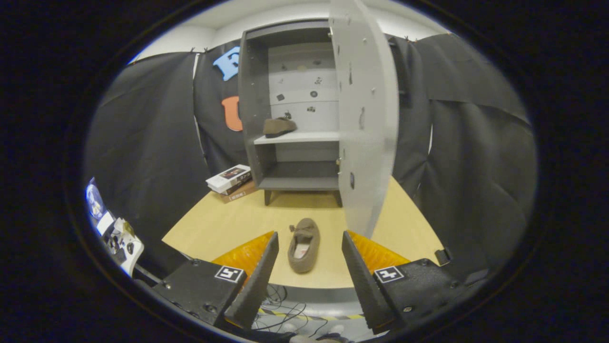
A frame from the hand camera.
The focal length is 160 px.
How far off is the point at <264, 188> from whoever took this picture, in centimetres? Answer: 25.7 centimetres
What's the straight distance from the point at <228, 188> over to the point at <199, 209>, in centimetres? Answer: 9.3 centimetres
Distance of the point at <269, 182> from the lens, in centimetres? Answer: 27.2 centimetres
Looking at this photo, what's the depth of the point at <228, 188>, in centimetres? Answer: 29.5 centimetres
